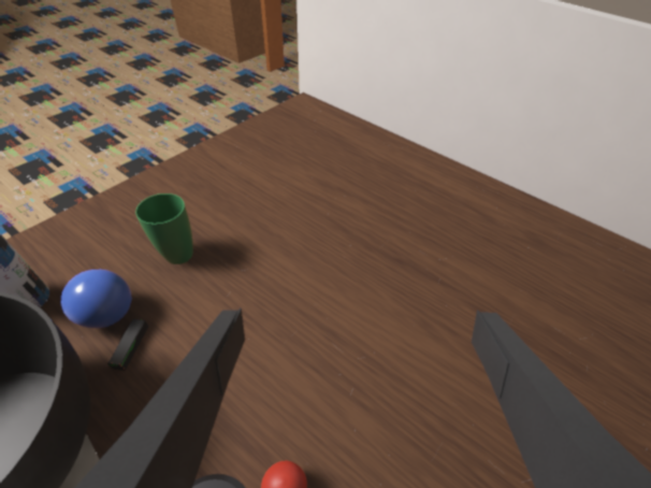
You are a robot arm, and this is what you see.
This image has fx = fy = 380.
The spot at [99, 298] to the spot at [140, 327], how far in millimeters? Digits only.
54
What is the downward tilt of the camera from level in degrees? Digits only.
47
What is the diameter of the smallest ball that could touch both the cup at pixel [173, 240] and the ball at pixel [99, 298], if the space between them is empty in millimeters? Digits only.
54
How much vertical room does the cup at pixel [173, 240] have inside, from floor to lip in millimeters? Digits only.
84
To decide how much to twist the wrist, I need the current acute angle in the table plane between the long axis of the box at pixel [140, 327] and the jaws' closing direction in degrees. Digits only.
83
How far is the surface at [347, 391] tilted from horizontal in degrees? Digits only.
0
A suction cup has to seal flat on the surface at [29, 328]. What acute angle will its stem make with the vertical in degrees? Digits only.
80
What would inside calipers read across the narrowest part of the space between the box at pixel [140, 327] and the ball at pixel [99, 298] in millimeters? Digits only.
11
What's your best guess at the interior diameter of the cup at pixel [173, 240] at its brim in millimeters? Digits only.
53
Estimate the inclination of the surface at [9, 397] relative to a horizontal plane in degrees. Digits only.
0
